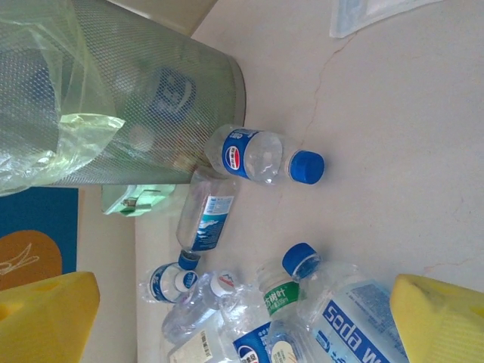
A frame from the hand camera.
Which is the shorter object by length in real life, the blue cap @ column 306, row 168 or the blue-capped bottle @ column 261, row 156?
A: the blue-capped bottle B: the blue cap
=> B
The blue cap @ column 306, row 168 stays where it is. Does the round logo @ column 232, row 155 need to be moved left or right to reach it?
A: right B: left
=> A
